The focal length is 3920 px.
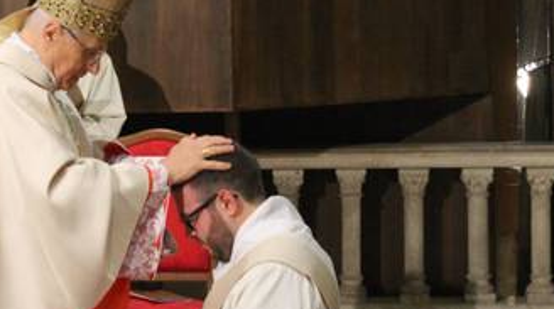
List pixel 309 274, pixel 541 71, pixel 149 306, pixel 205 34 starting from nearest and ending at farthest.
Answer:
1. pixel 309 274
2. pixel 149 306
3. pixel 205 34
4. pixel 541 71

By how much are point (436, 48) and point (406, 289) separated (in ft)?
5.12

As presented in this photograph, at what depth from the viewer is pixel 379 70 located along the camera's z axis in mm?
19379

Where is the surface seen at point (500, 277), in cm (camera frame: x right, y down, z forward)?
(111, 61, 1954)

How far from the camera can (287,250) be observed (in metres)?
8.43

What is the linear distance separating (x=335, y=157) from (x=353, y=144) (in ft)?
5.47

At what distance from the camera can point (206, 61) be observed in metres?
17.9

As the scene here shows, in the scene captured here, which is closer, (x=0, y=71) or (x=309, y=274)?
(x=309, y=274)

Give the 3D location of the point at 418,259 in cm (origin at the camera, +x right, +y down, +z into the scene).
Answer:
(68, 50, 1891)

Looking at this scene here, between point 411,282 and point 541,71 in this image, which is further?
point 541,71

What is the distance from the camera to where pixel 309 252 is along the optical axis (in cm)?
851

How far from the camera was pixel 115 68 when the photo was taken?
58.6ft

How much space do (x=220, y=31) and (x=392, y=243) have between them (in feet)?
7.30

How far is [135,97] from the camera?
17910mm

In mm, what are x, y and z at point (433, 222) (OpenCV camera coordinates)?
(790, 341, 19845)

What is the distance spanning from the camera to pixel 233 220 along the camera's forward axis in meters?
8.63

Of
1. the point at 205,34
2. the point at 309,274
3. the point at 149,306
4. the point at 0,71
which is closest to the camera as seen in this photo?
the point at 309,274

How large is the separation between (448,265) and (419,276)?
0.87 meters

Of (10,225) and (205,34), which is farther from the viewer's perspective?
(205,34)

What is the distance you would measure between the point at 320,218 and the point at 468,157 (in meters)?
1.19

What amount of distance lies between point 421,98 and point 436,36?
1.18 metres

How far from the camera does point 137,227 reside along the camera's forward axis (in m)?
10.0

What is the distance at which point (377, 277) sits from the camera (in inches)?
780
